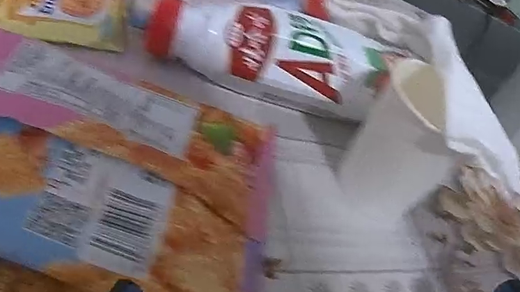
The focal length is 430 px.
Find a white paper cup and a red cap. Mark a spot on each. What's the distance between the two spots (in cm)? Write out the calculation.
White paper cup: pixel (395, 160), depth ≈ 22.7 cm
Red cap: pixel (167, 10), depth ≈ 24.2 cm
Gap across the image ≈ 16.4 cm
Depth gap = 24.2 − 22.7 = 1.5 cm
Total distance = √(gap across the image² + depth gap²) = √(16.4² + 1.5²) = 16.5 cm
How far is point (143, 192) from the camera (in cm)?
17.9
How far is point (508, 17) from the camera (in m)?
1.18
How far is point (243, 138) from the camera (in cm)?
25.2
